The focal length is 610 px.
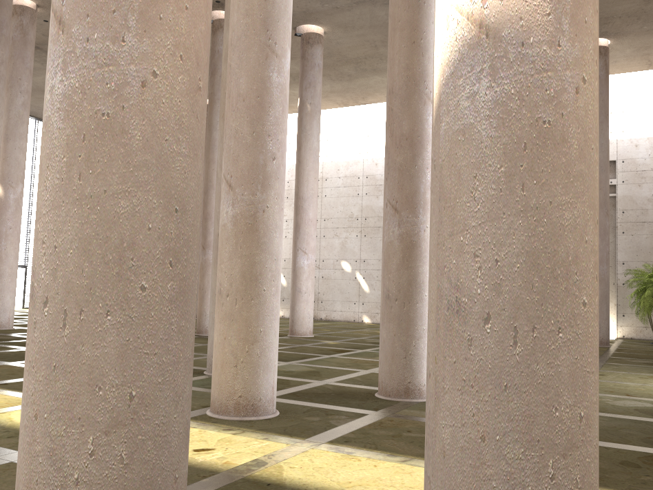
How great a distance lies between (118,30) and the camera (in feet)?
9.30

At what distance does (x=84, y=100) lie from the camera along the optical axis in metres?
2.81

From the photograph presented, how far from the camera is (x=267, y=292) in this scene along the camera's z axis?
7.37 metres

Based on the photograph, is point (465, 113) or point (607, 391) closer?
point (465, 113)

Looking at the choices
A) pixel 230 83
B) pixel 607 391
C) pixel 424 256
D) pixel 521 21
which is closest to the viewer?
pixel 521 21

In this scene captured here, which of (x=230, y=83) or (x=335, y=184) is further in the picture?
(x=335, y=184)

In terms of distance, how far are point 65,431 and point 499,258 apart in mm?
2043

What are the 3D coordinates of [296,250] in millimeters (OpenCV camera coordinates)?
(-993, 182, 20319)

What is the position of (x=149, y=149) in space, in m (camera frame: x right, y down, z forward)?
(-0.82, -0.44, 2.85)

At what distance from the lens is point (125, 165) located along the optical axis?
2804 millimetres

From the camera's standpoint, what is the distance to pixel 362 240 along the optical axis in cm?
3051

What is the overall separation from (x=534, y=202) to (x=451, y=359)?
79cm

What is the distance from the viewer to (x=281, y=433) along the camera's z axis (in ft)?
21.5

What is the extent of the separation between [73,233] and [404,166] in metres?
6.74

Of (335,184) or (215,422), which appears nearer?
(215,422)

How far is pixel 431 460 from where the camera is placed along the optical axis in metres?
2.85

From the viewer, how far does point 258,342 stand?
7.27 meters

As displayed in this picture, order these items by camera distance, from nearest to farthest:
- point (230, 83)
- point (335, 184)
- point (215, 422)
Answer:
point (215, 422)
point (230, 83)
point (335, 184)

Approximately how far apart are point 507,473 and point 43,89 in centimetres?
3103

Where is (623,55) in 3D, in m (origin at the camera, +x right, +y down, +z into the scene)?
(10.87, -6.95, 22.23)

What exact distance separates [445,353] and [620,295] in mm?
24829

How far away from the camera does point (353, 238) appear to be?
101ft

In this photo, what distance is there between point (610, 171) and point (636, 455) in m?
21.9
